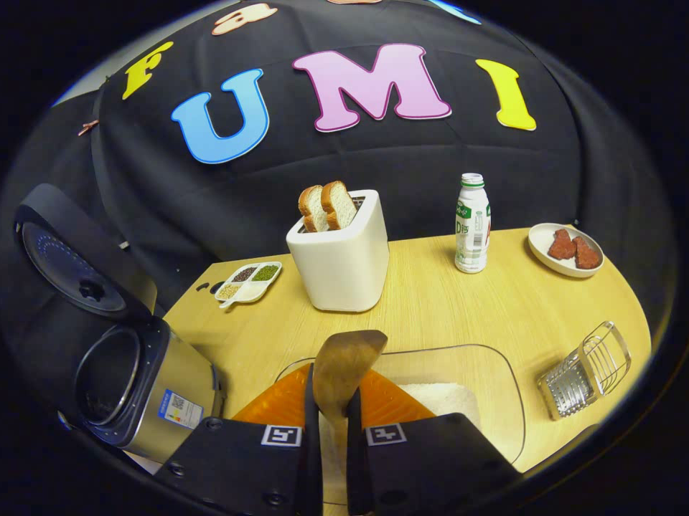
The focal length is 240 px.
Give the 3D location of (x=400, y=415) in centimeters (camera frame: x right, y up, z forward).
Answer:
(2.6, -7.7, 7.6)

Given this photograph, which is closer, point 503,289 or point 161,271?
point 503,289

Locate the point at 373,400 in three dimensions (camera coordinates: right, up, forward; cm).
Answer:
(1.5, -7.7, 8.9)

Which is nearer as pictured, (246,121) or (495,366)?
(495,366)

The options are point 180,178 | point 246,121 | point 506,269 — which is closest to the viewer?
point 506,269

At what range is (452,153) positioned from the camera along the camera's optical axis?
1.803 feet

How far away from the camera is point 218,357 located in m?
0.326

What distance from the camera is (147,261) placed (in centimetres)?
61.8

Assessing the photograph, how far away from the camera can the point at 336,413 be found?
0.086 meters

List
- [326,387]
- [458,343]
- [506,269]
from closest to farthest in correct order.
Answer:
[326,387], [458,343], [506,269]

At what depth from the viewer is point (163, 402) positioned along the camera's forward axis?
0.405ft

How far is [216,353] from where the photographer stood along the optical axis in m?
0.337

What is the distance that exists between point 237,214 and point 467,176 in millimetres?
660

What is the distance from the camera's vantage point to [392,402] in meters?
0.087

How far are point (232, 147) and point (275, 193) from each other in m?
0.222

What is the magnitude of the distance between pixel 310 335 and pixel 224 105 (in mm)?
743

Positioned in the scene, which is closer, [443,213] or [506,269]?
[506,269]

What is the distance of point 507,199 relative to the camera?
0.599m

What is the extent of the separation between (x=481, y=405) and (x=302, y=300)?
38.0 cm

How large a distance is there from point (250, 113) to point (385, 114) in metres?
0.383

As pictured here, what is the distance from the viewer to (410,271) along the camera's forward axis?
474mm

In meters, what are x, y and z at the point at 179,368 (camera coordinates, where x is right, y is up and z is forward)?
(-0.176, -0.134, 0.172)

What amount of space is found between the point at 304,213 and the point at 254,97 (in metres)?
0.504
